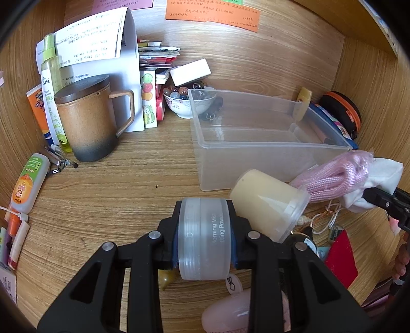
Let me know the depth of the brown lidded mug at (x=89, y=118). Measure in cm. Reply in plain English.
Measured from the camera, the brown lidded mug at (x=89, y=118) is 15.5 cm away.
Say the depth of the frosted round powder jar at (x=203, y=238). Measure in cm. Reply in plain English.
The frosted round powder jar at (x=203, y=238) sits 7.8 cm from the camera.
I need to know: is the cream cylinder tub at (x=266, y=202) nearer the camera than the surface at (x=176, y=235) is? True or false?
False.
What depth would a depth sensor at the camera report for the surface at (x=290, y=228)? Measure in cm. Reply in plain English.
The surface at (x=290, y=228) appears at a camera distance of 10.2 cm.
Tell me the distance from the camera to the surface at (x=160, y=228). Measure in cm. Reply in plain English.
Seen from the camera, the surface at (x=160, y=228) lies at a depth of 8.5 cm.
